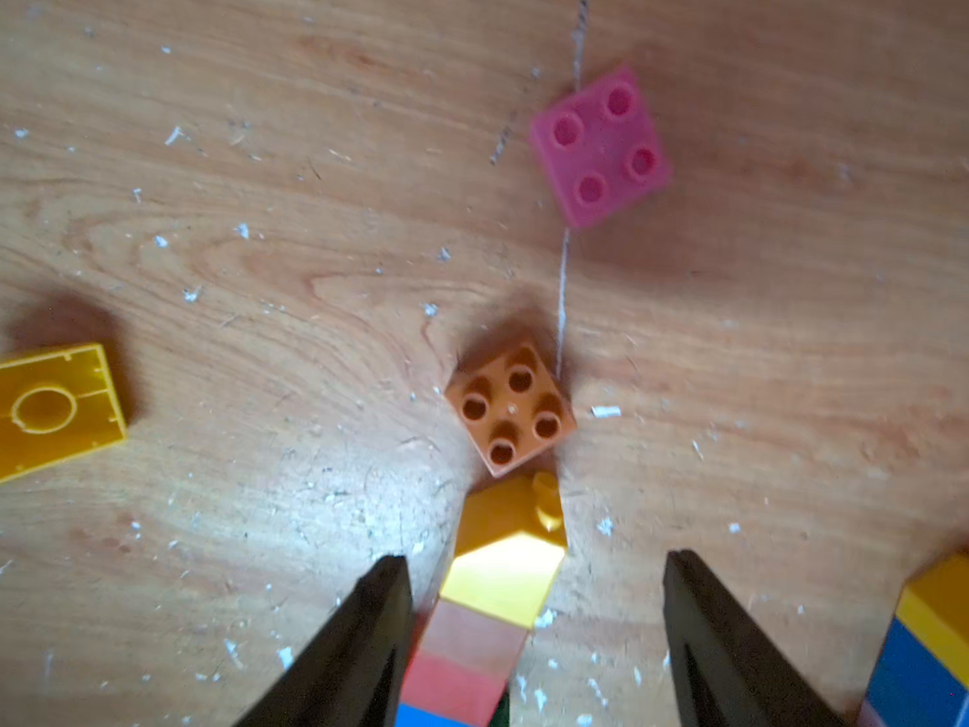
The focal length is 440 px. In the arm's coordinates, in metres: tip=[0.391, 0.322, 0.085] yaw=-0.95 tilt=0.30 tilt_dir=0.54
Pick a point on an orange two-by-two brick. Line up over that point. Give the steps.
Orange two-by-two brick: pixel (509, 410)
Going straight down, the gripper lands at: (535, 440)
Offset right in the image: about -0.009 m
Offset up in the image: about 0.019 m
Image right, in the arm's axes = (cos(yaw), sin(yaw)) = (cos(-0.95), sin(-0.95)) = (0.582, -0.813)
Image up, in the arm's axes = (-sin(yaw), cos(yaw)) = (0.813, 0.582)
Move = offset right * image right + offset up * image up = -0.009 * (0.582, -0.813) + 0.019 * (0.813, 0.582) = (0.010, 0.018) m
New position = tip + move = (0.391, 0.322) + (0.010, 0.018) = (0.401, 0.340) m
Distance to move = sqrt(0.010^2 + 0.018^2) = 0.021 m
Lined up already (within 0.02 m)? 0.021 >= 0.02, so no
